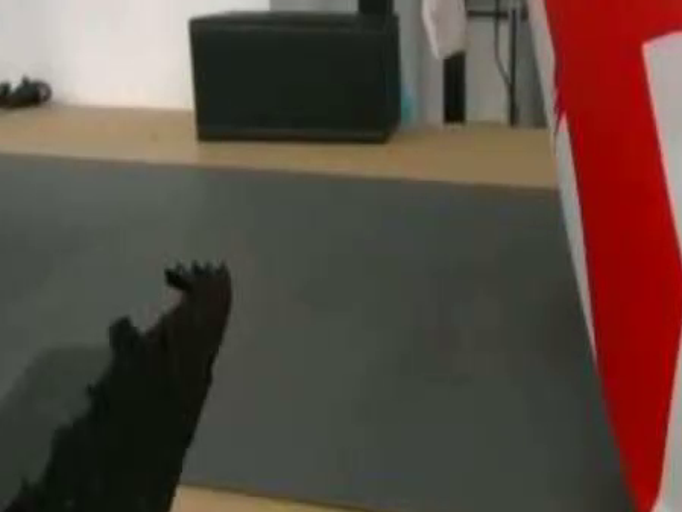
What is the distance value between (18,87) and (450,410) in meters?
0.884

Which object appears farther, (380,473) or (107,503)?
(380,473)

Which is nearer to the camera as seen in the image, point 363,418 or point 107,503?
point 107,503

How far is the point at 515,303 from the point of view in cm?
39.9

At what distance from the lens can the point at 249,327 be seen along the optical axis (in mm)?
398

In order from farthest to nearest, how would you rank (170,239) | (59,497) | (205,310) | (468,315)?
(170,239), (468,315), (205,310), (59,497)

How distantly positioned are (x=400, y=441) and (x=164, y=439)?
19.0 cm

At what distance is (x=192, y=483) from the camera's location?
28.0 centimetres

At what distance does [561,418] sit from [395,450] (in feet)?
0.228

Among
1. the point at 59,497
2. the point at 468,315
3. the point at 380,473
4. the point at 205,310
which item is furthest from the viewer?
the point at 468,315

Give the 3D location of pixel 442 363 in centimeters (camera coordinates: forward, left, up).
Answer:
(34.5, -4.9, -3.8)

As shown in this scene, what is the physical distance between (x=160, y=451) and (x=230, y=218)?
0.459 meters

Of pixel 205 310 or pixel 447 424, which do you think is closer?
pixel 205 310

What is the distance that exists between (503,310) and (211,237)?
0.221 m

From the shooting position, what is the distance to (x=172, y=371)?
114 millimetres

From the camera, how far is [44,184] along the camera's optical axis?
0.687 metres

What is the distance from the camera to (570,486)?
0.253m

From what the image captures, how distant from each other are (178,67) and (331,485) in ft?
2.582

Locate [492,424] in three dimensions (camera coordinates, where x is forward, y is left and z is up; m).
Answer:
(0.295, -0.062, -0.052)

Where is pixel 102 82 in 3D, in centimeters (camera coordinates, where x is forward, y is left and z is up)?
(103.5, 30.2, 16.8)

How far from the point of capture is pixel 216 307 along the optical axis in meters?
0.129

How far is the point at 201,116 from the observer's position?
2.659 feet

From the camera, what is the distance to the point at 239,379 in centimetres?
34.9
